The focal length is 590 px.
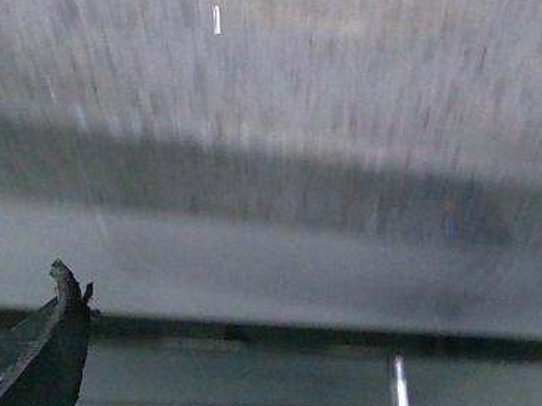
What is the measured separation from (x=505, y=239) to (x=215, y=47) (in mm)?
84

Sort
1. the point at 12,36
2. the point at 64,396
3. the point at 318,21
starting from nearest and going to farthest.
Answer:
the point at 64,396 → the point at 12,36 → the point at 318,21

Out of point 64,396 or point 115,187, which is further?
point 115,187

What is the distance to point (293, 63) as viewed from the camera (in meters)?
0.125

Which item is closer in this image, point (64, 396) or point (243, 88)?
point (64, 396)

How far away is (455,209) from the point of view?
13.3 centimetres

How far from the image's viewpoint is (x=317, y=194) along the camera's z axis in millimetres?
128

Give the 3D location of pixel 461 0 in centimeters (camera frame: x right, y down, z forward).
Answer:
(4.8, -5.1, 14.7)

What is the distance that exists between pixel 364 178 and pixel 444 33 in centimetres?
4.6

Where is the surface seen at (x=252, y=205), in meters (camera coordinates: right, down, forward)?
(-0.004, 0.000, 0.132)

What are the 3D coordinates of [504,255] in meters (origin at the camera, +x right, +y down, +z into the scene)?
(0.060, 0.013, 0.152)

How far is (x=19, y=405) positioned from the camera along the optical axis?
0.078 meters

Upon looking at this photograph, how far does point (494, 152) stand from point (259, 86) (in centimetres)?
5.3

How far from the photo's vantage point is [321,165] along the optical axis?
0.119m

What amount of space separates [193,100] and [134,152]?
15 mm

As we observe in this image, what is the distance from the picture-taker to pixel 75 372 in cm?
9.4

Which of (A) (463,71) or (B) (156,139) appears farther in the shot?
(A) (463,71)

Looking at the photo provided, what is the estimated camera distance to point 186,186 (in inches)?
4.94

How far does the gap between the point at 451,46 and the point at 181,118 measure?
69 millimetres

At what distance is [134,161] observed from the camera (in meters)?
0.118

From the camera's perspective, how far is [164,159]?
11.8 centimetres

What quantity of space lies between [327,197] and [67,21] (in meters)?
0.065

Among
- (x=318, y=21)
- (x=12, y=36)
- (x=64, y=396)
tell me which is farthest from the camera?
(x=318, y=21)
